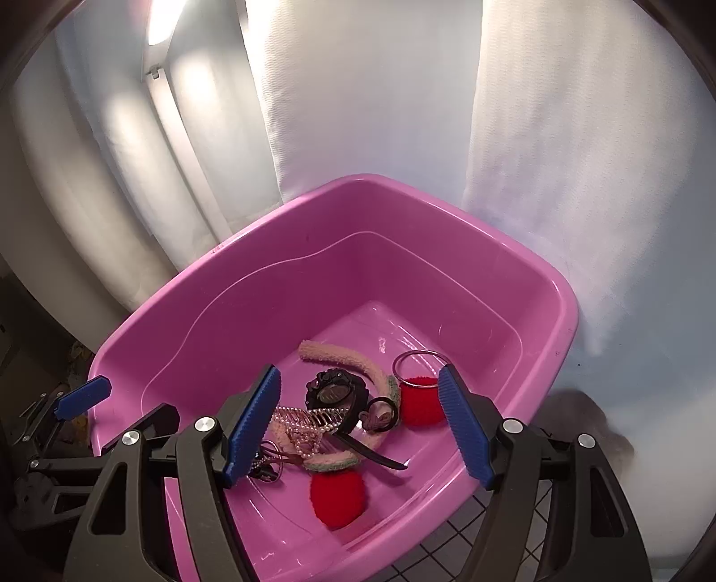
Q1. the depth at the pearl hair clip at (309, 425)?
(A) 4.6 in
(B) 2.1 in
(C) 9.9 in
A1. (C) 9.9 in

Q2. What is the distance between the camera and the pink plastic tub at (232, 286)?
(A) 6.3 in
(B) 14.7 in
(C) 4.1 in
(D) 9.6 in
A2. (D) 9.6 in

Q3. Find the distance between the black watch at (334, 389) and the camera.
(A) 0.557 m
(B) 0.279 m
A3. (B) 0.279 m

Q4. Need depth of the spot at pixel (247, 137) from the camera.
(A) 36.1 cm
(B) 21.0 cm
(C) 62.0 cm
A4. (A) 36.1 cm

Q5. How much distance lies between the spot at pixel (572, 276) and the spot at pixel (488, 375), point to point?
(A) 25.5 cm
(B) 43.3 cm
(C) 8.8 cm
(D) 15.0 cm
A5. (D) 15.0 cm

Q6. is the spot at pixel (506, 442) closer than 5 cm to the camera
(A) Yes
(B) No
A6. (B) No

